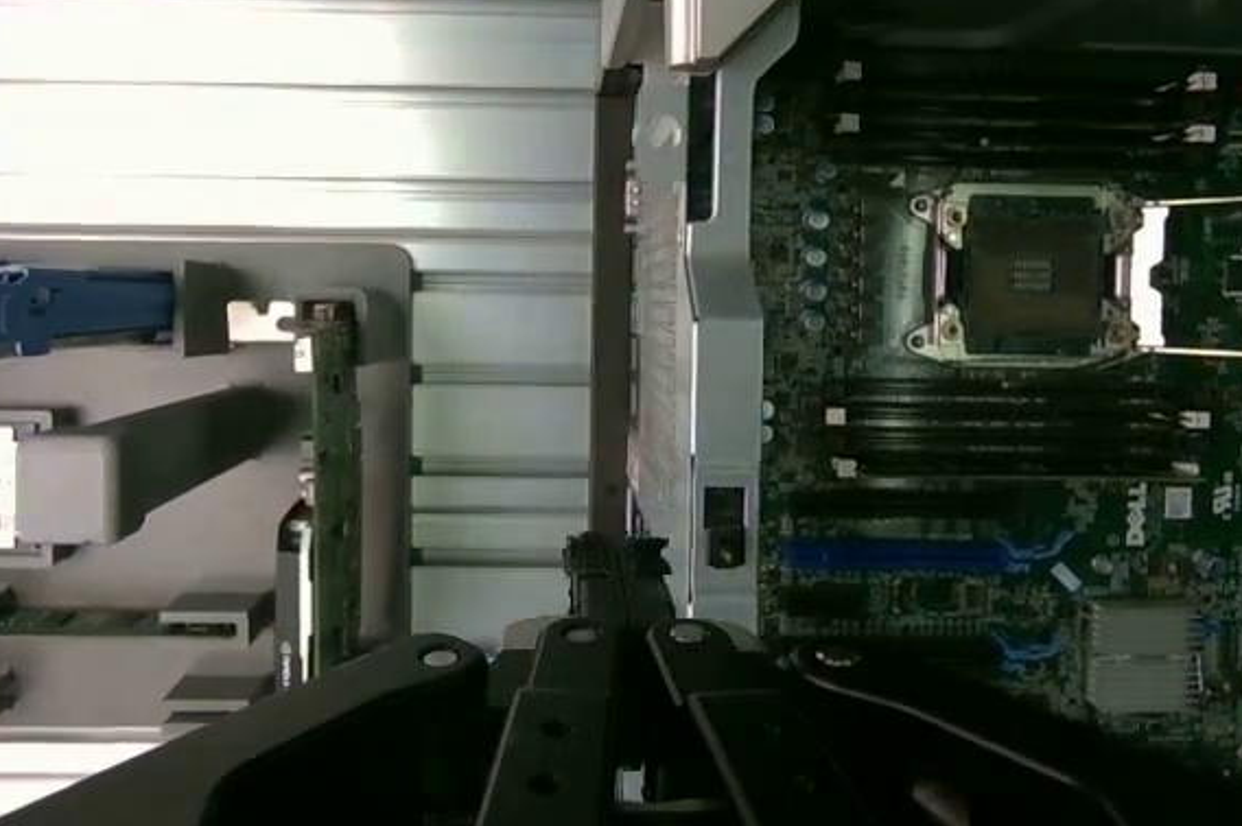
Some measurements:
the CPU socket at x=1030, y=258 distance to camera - 35 cm
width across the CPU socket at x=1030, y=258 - 8 cm
